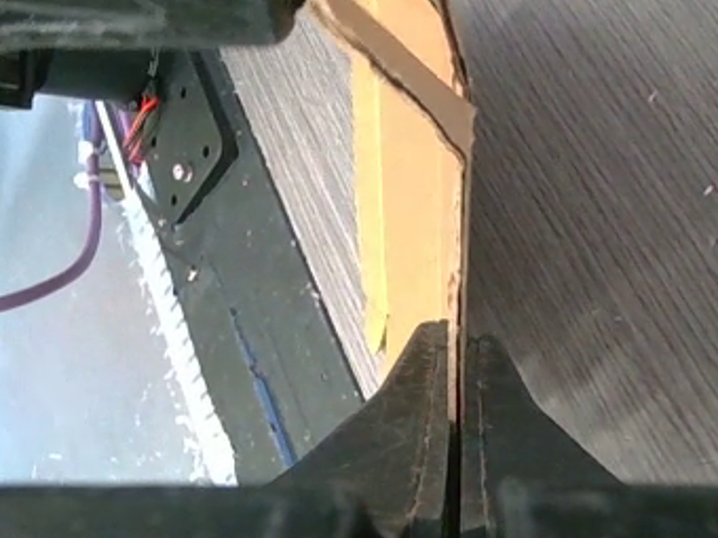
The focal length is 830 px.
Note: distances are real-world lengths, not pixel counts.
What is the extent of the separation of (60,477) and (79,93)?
0.925ft

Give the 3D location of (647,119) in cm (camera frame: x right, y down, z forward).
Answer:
(8.8, -4.6, 24.2)

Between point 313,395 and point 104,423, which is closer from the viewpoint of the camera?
point 313,395

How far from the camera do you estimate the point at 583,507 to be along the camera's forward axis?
3.4 centimetres

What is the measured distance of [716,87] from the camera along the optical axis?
224 mm

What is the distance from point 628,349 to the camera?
9.82 inches

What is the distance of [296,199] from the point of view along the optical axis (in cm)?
38.4

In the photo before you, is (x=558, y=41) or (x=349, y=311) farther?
(x=349, y=311)

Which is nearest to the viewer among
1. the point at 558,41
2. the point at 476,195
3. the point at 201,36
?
the point at 201,36

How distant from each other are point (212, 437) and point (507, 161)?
235 mm

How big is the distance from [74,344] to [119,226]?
0.331 ft

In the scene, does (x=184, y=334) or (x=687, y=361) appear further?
(x=184, y=334)

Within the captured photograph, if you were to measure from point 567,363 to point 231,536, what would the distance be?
0.245 meters

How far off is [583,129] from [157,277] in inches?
11.55

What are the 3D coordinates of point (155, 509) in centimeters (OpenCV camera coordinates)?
(-0.8, 1.0, 3.6)

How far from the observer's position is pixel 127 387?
1.691 ft

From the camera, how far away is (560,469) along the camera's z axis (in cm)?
8.2

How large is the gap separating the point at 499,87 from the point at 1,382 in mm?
535

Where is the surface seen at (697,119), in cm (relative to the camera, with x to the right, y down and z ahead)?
(9.8, -4.4, 22.9)

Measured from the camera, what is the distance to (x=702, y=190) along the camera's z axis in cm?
22.8

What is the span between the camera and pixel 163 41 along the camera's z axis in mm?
89

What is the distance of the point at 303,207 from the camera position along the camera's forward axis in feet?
1.245

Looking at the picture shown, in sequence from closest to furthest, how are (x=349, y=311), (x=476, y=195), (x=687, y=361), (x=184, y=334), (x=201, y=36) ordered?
(x=201, y=36), (x=687, y=361), (x=476, y=195), (x=349, y=311), (x=184, y=334)
